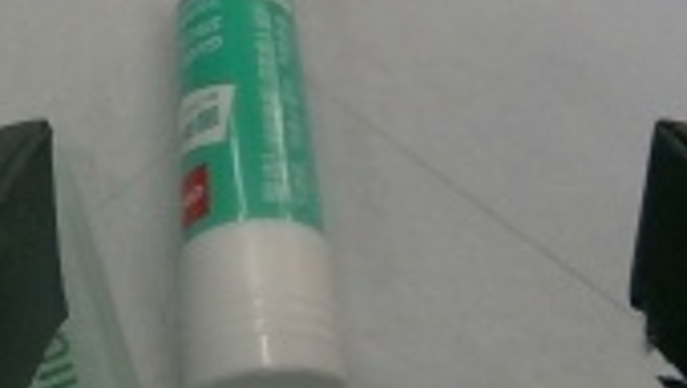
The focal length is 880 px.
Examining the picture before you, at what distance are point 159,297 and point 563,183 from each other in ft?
0.270

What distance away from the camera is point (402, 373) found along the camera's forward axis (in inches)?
6.21

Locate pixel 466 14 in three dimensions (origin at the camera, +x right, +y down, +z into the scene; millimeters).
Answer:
(28, -41, 202)

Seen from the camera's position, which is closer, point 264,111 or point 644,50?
point 264,111

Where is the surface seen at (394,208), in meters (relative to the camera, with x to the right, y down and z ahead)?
(0.009, 0.002, 0.175)

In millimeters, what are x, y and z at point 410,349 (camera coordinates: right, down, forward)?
(11, 27, 160)

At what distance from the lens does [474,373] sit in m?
0.158

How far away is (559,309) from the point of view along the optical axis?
0.165 m

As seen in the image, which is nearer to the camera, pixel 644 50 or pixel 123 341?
pixel 123 341

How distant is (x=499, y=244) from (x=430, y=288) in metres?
0.017

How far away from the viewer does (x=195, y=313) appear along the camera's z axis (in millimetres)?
140

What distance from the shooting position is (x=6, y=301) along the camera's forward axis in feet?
0.267

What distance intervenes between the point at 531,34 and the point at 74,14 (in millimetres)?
105

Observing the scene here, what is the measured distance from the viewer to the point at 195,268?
143 millimetres

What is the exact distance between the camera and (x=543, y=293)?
16.7 centimetres

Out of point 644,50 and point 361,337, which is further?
point 644,50

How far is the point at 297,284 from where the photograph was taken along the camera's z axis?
14.1 cm

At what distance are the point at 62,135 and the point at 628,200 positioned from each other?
0.380 ft

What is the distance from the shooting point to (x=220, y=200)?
0.482 feet

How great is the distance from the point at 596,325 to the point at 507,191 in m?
0.031
